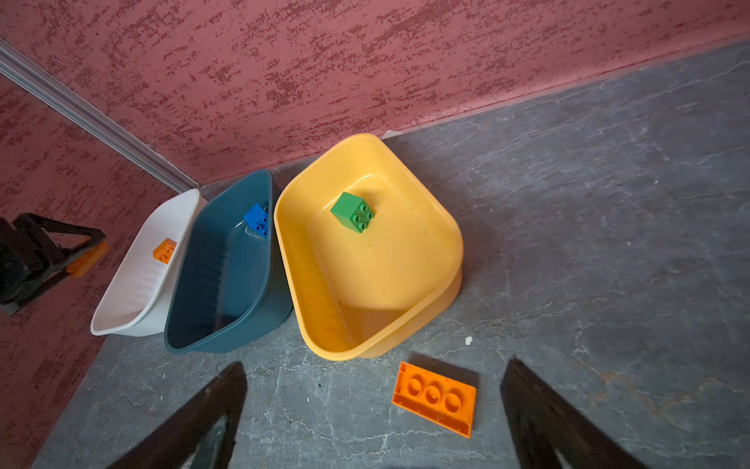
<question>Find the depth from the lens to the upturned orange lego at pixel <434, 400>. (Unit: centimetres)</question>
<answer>Approximately 21.6 centimetres</answer>
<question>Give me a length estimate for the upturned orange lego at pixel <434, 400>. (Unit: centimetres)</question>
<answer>Approximately 6.5 centimetres</answer>
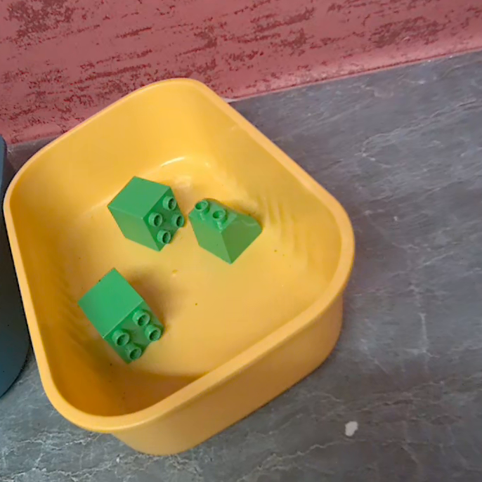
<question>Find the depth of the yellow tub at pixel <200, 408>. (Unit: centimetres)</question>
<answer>Approximately 21.0 centimetres</answer>
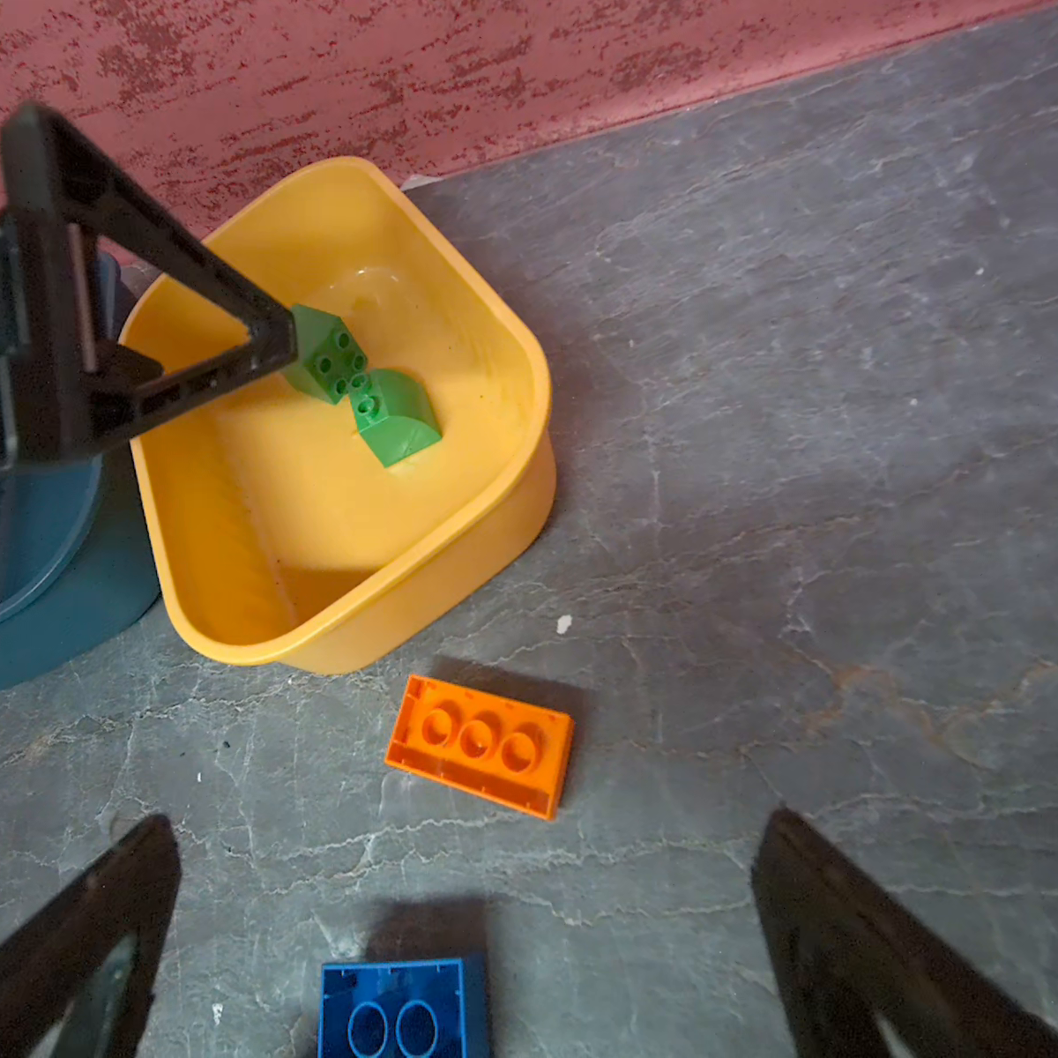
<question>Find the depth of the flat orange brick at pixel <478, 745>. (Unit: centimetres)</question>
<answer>Approximately 21.4 centimetres</answer>
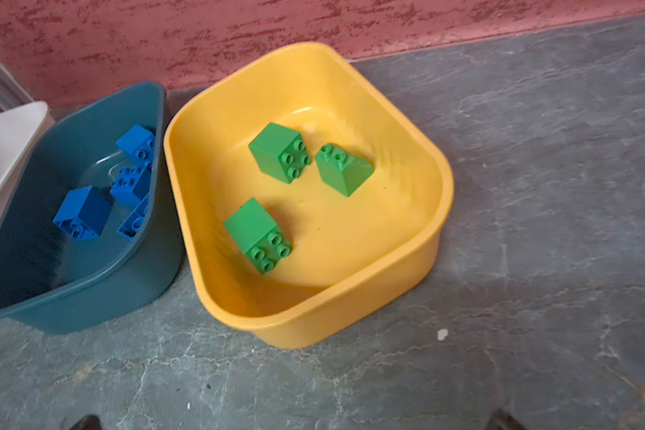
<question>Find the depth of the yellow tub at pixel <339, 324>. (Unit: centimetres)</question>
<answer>Approximately 23.7 centimetres</answer>
